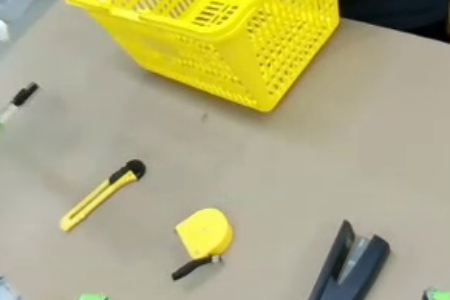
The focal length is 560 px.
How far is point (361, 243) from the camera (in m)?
0.580
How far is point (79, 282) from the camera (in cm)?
68.3
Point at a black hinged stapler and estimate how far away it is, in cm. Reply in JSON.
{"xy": [354, 262], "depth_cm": 56.5}
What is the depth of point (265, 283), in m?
0.598
